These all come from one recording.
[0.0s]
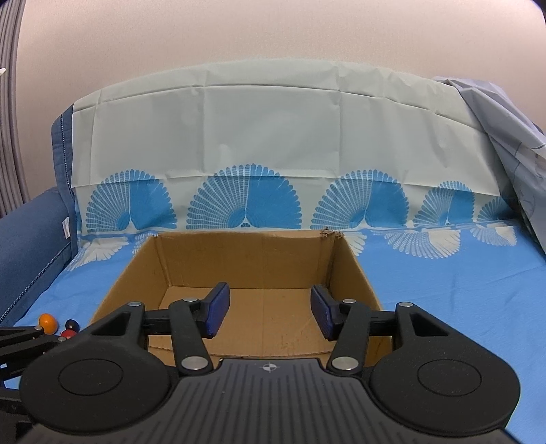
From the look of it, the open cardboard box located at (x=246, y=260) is 383 millimetres from the camera.
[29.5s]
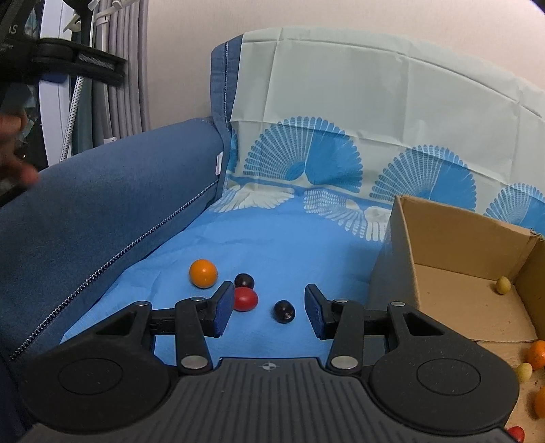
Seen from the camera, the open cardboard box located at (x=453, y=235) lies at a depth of 296 millimetres.
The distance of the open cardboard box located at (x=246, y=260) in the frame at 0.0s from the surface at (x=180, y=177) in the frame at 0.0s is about 306 millimetres.
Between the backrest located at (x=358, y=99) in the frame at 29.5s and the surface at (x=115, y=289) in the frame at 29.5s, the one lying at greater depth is the backrest located at (x=358, y=99) in the frame at 29.5s.
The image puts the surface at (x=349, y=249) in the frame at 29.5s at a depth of 413 millimetres.
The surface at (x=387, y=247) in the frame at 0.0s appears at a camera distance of 544 millimetres.
